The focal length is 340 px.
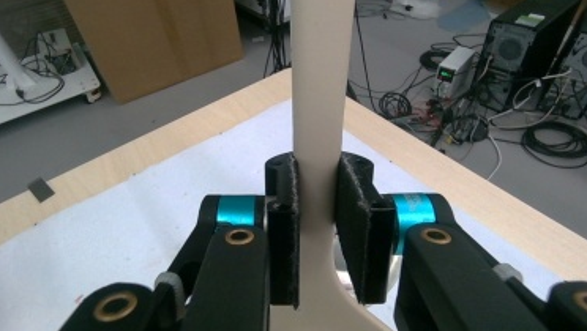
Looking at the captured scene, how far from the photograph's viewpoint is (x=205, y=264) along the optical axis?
60mm

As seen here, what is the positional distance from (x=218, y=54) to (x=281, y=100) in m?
1.469

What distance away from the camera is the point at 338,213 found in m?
0.108

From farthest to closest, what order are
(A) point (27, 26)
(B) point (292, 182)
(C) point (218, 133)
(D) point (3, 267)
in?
(A) point (27, 26)
(C) point (218, 133)
(D) point (3, 267)
(B) point (292, 182)

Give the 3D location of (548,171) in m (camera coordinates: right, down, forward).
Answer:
(0.921, 0.020, 1.267)

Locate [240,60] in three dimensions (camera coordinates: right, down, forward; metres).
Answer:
(-0.305, -0.601, 1.962)

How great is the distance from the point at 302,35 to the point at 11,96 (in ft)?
7.091

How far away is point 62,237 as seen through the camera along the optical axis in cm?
37.4

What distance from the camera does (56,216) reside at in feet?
1.299

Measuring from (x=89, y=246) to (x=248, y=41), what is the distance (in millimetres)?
1955

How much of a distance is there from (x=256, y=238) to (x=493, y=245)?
33.9cm

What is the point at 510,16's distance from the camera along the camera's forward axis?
1.322 metres

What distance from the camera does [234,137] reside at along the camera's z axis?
1.559 feet

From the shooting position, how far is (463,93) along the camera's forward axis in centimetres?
153.5

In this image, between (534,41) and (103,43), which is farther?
(103,43)

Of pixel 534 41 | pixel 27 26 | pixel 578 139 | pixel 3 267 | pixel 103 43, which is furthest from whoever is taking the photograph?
pixel 27 26

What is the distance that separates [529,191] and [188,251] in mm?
1416

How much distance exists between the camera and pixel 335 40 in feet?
0.291

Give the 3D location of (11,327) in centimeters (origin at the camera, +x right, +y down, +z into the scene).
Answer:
(-26.2, 15.0, 30.5)

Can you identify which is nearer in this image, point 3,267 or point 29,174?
point 3,267

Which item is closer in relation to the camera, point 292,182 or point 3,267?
point 292,182

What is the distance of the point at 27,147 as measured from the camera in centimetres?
153.0

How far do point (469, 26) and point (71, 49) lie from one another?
2.281 metres
